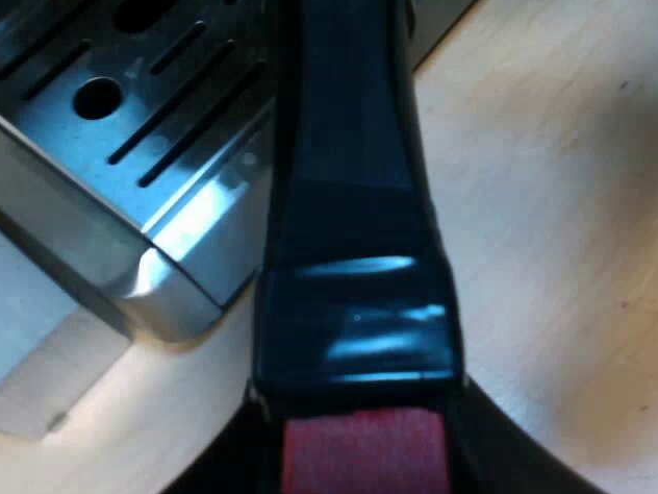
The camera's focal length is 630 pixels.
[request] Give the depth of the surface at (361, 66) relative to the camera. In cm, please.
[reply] 9.1 cm
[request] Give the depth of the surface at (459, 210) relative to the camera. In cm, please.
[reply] 27.2 cm
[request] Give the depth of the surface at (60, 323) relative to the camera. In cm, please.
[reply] 21.6 cm
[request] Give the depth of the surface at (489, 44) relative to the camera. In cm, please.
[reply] 30.8 cm
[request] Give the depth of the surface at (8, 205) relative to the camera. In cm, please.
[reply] 23.4 cm
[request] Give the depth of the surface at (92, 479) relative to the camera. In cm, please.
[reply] 23.8 cm
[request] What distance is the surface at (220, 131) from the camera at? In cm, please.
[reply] 23.5 cm
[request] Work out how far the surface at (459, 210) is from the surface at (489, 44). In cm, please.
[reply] 9.1 cm
